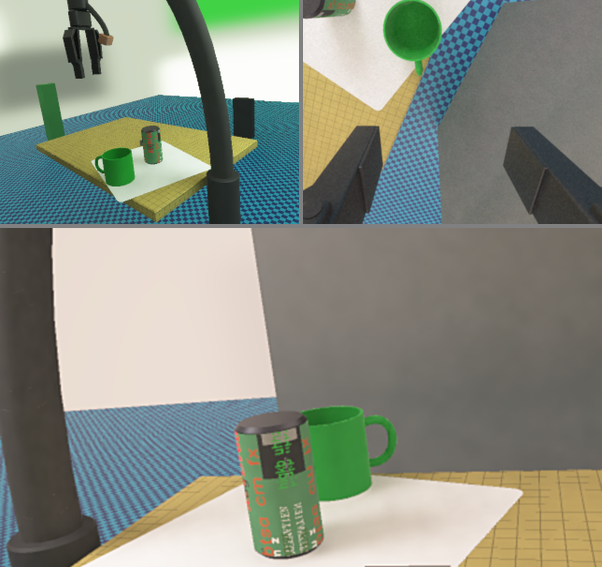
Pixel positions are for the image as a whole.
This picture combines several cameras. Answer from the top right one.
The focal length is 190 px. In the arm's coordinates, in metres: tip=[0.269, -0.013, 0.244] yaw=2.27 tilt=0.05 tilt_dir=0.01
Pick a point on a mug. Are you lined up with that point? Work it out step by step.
Mug: pixel (412, 31)
Going straight down, the gripper lands at: (434, 42)
Gap right in the image ~ -0.044 m
Gap up in the image ~ 0.022 m
Image right, in the arm's axes = (cos(yaw), sin(yaw)) = (cos(2.27), sin(2.27)) = (-0.644, 0.765)
Image up, in the arm's axes = (-sin(yaw), cos(yaw)) = (-0.765, -0.644)
Move = gap right * image right + gap up * image up = -0.044 * (-0.644, 0.765) + 0.022 * (-0.765, -0.644) = (0.012, -0.048) m
New position = tip + move = (0.269, -0.013) + (0.012, -0.048) = (0.281, -0.061) m
Length of the move = sqrt(0.012**2 + (-0.048)**2) = 0.049 m
Lined up (within 0.02 m)? 0.049 >= 0.02, so no
